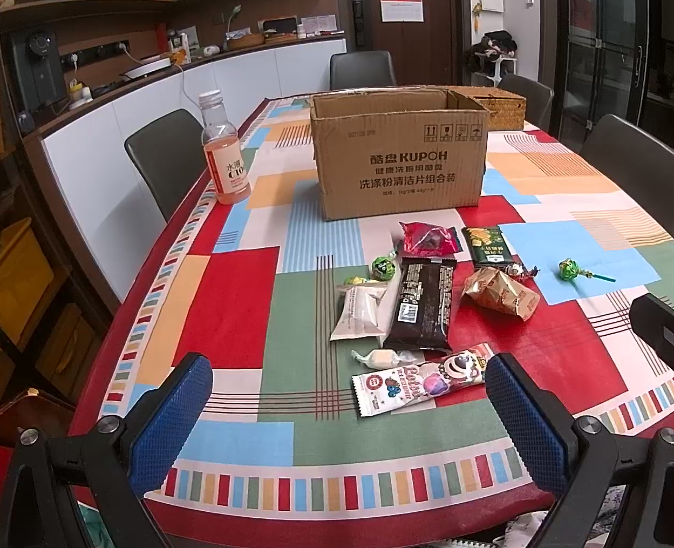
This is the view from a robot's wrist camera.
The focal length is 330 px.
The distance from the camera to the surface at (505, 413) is 9.0 centimeters.
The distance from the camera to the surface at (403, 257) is 37.3 centimeters.
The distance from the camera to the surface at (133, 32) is 136.6 centimeters.
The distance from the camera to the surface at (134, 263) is 107.9 centimeters.
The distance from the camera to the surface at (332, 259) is 40.2 centimeters.
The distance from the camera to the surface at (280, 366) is 29.3 centimeters.
